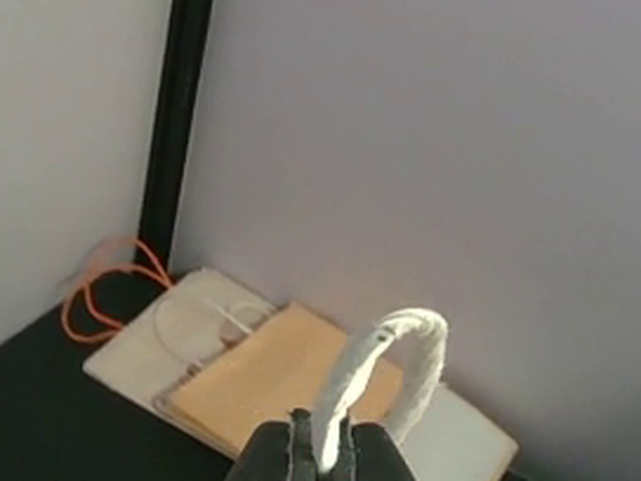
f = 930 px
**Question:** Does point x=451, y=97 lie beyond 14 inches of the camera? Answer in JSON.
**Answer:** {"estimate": true}

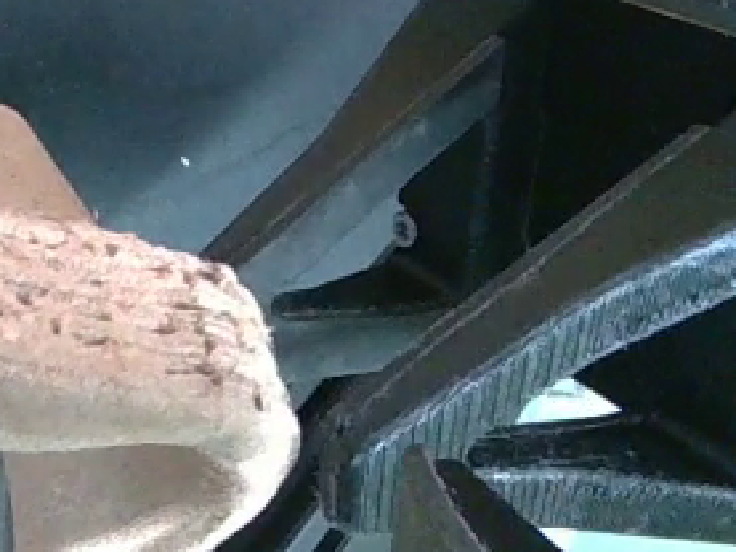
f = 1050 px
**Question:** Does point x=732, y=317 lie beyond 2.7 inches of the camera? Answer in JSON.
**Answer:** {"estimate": true}

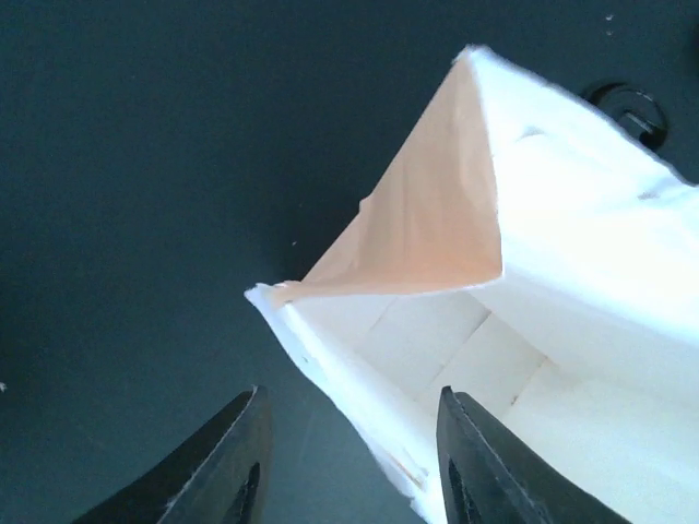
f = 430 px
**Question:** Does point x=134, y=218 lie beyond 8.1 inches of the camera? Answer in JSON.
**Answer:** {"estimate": true}

